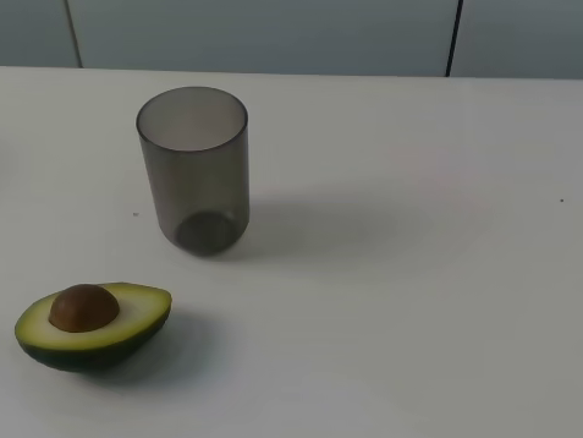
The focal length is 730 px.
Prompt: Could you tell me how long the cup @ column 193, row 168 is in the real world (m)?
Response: Around 0.110 meters.

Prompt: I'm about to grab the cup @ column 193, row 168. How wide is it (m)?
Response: Around 0.065 meters.

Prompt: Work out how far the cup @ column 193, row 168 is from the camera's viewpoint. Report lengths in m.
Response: Around 0.443 meters.

